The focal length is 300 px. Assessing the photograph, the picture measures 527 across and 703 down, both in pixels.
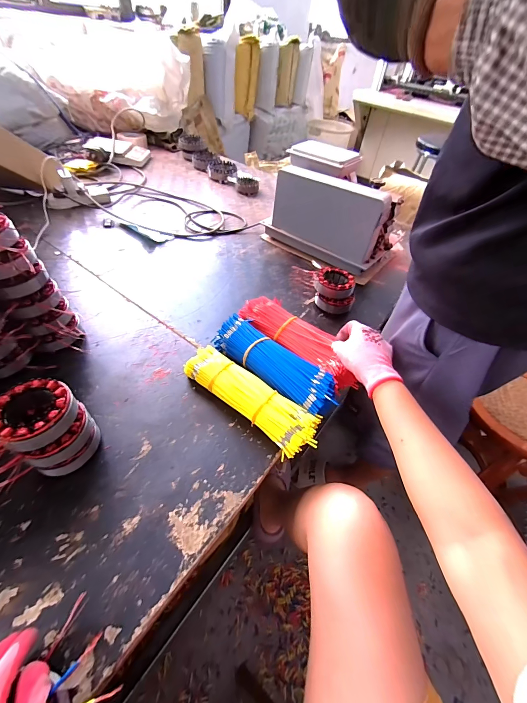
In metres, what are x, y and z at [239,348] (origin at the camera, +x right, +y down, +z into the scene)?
(-0.043, -0.005, 0.552)

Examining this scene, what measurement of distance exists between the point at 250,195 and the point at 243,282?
54.4 cm

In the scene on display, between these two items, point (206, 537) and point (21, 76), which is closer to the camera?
point (206, 537)

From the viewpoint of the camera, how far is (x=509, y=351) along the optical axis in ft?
1.275

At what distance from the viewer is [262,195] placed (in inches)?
44.45

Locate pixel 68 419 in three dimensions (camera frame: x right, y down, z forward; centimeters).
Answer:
(-24.8, 8.6, 38.7)

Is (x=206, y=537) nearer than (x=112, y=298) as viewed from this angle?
Yes

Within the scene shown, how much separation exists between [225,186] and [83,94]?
747 mm

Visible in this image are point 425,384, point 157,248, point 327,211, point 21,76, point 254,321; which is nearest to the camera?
point 425,384

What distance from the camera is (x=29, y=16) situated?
4.632 ft

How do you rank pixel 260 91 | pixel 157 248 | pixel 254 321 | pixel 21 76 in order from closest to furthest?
pixel 254 321 < pixel 157 248 < pixel 21 76 < pixel 260 91

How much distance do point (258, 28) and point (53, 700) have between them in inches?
113.61

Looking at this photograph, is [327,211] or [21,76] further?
[21,76]

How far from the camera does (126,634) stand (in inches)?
12.55

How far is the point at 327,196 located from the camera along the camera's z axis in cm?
74.2

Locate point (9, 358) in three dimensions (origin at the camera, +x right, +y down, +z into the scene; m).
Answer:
(-0.416, 0.011, 0.499)

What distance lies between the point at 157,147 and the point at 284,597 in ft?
5.687

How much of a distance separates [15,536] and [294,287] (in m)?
0.652

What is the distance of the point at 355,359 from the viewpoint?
1.407 feet

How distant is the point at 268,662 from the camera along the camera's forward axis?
0.711 meters

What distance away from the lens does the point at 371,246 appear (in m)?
0.762

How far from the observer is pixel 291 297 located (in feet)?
2.393

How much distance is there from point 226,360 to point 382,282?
0.514m
